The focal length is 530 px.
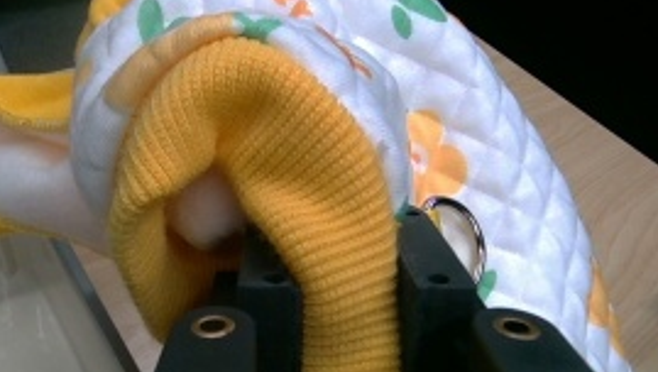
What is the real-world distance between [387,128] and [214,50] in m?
0.030

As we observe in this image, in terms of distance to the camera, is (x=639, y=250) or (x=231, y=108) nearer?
(x=231, y=108)

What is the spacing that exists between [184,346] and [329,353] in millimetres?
24

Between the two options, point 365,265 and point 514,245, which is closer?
point 365,265

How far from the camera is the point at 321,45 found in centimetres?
8.4

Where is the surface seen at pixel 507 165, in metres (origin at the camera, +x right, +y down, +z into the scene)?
(0.042, -0.005, 0.131)

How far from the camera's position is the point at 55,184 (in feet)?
0.314

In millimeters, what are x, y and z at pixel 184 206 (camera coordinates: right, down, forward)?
(-24, 3, 86)

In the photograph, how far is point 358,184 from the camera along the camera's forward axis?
8.0 cm

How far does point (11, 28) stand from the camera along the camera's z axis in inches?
55.53

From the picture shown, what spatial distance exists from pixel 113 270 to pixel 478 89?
242mm

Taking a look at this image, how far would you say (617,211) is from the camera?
1.439ft

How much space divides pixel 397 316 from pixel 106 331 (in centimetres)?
14.0

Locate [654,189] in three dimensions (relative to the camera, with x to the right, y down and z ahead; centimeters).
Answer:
(27.2, 0.4, 47.1)

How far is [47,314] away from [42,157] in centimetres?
19.7

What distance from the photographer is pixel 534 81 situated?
54.8 centimetres

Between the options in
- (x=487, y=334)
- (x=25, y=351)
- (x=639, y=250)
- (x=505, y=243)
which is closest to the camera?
(x=487, y=334)

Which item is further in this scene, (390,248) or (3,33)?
(3,33)

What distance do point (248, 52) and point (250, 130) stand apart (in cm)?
1.1

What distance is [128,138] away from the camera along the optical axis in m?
0.078

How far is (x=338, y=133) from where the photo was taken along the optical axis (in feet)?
0.257

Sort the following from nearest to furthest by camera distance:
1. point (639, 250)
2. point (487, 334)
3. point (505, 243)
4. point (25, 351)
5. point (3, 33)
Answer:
point (487, 334) → point (505, 243) → point (25, 351) → point (639, 250) → point (3, 33)

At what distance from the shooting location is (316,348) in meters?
0.080
